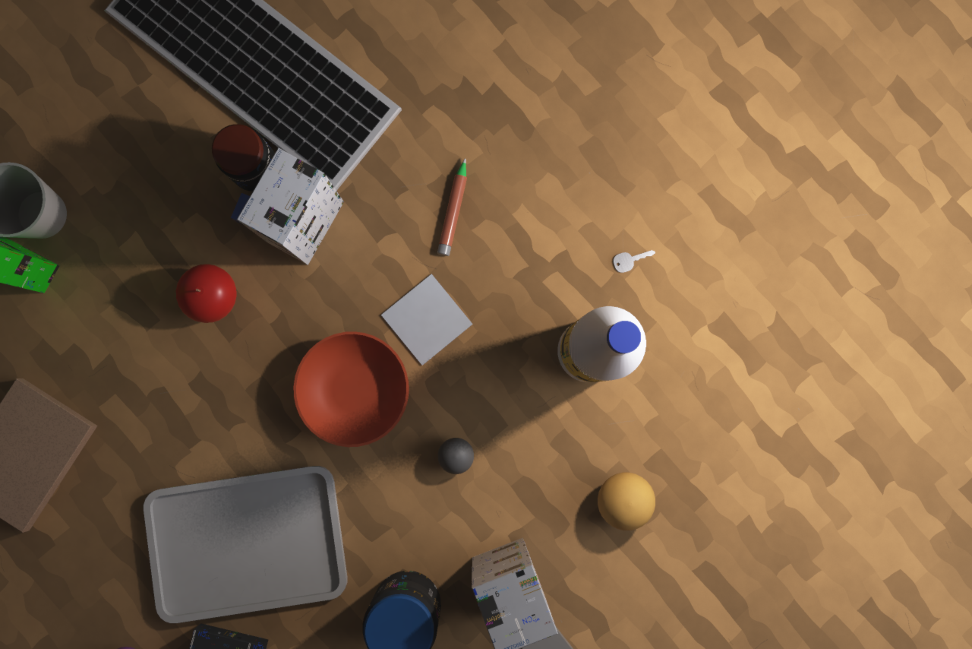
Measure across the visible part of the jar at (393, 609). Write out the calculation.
Real span ≈ 7.9 cm
Edges: (367, 609), (440, 609)
Apparent span = 440 - 367 = 73 px
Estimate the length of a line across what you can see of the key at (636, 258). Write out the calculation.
Real span ≈ 4.6 cm
Edges: (613, 265), (650, 255)
Apparent span = sqrt((650 - 613)^2 + (265 - 255)^2) = 38 px
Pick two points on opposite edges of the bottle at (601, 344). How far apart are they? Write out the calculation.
Real span ≈ 7.3 cm
Edges: (595, 308), (607, 380)
Apparent span = sqrt((607 - 595)^2 + (380 - 308)^2) = 73 px
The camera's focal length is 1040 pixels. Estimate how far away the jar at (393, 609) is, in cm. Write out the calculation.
Depth = focal length * real span / apparent span = 1040 * 7.9 / 73 = 112.5 cm
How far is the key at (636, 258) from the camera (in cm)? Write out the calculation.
Depth = focal length * real span / apparent span = 1040 * 4.6 / 38 = 125.9 cm
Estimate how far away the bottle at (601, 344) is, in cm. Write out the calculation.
Depth = focal length * real span / apparent span = 1040 * 7.3 / 73 = 104.0 cm
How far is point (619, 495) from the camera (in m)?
1.177
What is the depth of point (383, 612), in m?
1.082
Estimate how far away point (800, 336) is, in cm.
125.5
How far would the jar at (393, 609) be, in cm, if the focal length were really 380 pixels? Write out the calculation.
Depth = focal length * real span / apparent span = 380 * 7.9 / 73 = 41.1 cm
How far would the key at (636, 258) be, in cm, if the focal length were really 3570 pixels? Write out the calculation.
Depth = focal length * real span / apparent span = 3570 * 4.6 / 38 = 432.2 cm
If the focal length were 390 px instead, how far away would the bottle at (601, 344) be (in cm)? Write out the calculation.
Depth = focal length * real span / apparent span = 390 * 7.3 / 73 = 39.0 cm
